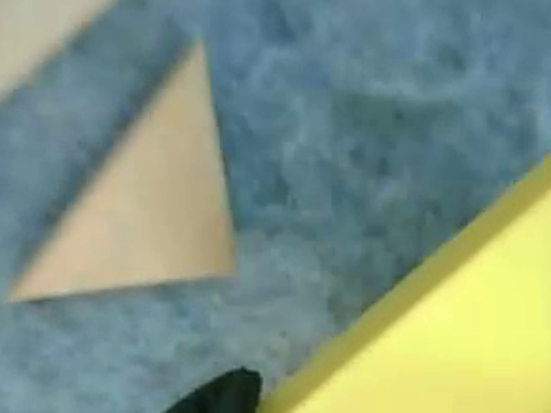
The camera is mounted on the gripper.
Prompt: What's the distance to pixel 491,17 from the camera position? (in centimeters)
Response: 12.2 centimeters

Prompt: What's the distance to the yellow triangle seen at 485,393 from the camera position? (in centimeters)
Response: 11.3 centimeters

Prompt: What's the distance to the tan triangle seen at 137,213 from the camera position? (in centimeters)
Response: 12.7 centimeters

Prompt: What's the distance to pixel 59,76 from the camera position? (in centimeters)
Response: 13.1 centimeters

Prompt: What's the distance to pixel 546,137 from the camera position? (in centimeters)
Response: 12.8 centimeters

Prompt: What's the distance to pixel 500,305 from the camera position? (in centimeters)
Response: 10.7 centimeters

